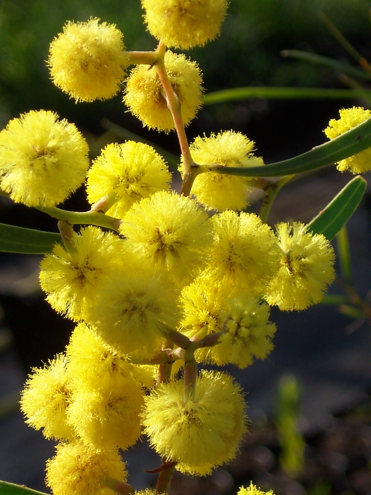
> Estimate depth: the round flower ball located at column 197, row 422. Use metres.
0.092 meters
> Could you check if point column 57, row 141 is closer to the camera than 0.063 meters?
no
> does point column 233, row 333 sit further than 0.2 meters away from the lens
no
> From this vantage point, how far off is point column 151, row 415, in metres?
0.093 meters
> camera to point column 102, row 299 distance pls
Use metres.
0.089 meters
